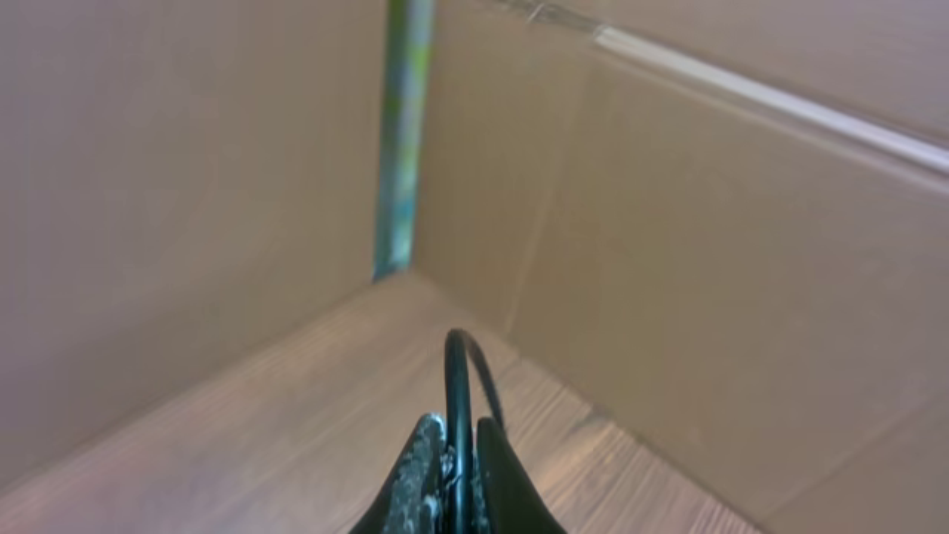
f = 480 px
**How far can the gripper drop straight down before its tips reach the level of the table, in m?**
0.459

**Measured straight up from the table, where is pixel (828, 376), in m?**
0.227

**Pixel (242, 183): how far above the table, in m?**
0.256

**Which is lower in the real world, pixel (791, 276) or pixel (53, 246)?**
pixel (53, 246)

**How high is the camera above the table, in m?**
0.547

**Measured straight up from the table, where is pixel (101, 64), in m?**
0.394

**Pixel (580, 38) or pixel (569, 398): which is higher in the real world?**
pixel (580, 38)

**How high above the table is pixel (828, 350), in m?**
0.251

